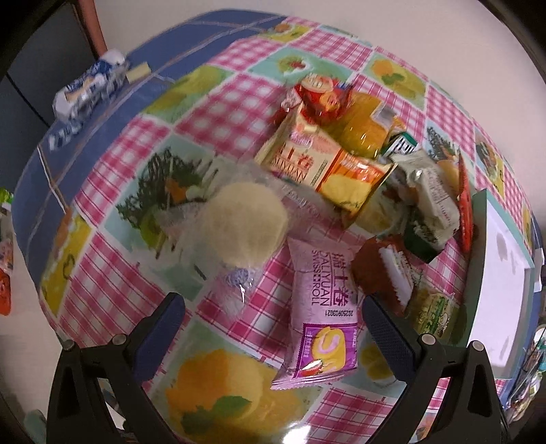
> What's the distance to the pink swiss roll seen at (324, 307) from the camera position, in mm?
about 114mm
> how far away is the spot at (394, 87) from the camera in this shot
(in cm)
about 22.7cm
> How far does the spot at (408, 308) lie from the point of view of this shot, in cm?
about 13.1cm
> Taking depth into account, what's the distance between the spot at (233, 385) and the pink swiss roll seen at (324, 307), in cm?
about 9.5cm
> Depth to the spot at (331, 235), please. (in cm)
about 16.5cm
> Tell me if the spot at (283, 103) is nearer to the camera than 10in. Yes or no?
yes
